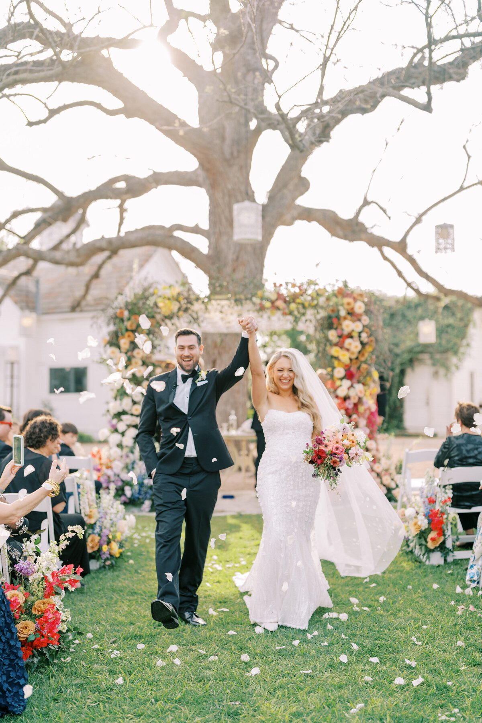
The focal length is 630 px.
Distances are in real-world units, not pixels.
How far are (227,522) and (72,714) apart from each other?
5.09 metres

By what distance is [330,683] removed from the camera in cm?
344

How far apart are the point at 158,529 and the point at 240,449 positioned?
29.9ft

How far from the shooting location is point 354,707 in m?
3.17

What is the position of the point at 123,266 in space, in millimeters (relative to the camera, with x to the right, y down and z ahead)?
(-4324, -3491, 22953)

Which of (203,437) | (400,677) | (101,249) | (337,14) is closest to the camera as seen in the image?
(400,677)

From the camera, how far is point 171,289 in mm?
9336

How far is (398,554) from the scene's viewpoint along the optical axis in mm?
6391

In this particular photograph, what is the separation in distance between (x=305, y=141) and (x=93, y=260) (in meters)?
17.6

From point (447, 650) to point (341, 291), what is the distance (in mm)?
6131

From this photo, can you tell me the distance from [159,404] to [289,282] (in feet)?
16.7

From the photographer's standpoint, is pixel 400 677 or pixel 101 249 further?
pixel 101 249

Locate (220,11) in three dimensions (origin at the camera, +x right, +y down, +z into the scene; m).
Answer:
(-0.31, -5.19, 9.29)

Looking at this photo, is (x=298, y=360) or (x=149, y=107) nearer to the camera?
(x=298, y=360)

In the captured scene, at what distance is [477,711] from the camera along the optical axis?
3.07 metres

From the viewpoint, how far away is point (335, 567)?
19.4ft

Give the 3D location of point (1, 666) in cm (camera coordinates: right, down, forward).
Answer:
(-120, 153, 313)

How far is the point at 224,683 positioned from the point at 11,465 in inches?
65.8

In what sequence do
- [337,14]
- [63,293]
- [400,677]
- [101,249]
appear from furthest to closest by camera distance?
[63,293]
[101,249]
[337,14]
[400,677]

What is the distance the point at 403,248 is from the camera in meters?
11.7

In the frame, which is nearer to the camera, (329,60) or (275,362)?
(275,362)

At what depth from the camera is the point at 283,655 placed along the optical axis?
385 cm

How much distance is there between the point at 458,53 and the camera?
7.58 metres
